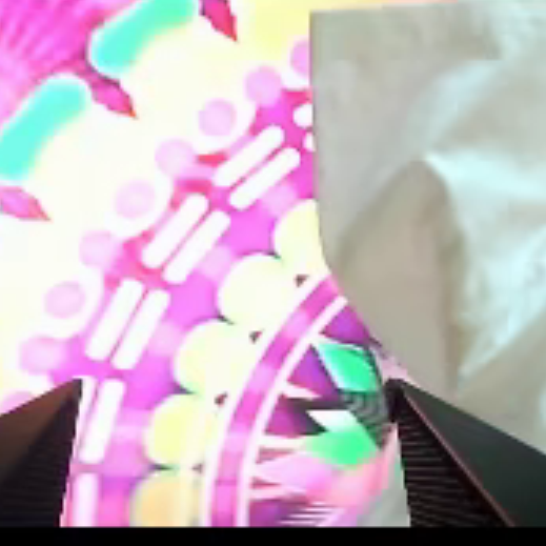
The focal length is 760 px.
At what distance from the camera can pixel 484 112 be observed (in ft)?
1.28

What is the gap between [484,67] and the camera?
38.6 cm

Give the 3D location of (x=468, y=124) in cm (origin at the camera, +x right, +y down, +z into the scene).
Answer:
(9.8, -7.5, 38.7)

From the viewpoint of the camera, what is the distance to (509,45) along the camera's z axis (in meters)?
0.39

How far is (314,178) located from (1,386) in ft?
0.57

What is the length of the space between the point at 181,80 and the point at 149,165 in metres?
0.04

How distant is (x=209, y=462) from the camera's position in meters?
0.37

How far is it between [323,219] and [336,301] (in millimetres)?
41

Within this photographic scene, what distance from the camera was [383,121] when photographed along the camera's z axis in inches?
14.74

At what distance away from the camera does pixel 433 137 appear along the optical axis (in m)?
0.38

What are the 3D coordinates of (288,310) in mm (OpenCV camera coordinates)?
(8, 18, 370)

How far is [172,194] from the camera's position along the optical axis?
349 millimetres

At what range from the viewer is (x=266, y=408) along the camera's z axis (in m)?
0.37

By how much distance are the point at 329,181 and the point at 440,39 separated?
0.09 meters

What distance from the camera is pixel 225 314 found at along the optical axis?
1.184ft

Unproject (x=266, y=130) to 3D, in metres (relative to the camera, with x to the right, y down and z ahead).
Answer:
(-0.003, -0.067, 0.359)

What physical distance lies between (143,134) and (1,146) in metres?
0.06

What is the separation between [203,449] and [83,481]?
0.06 metres
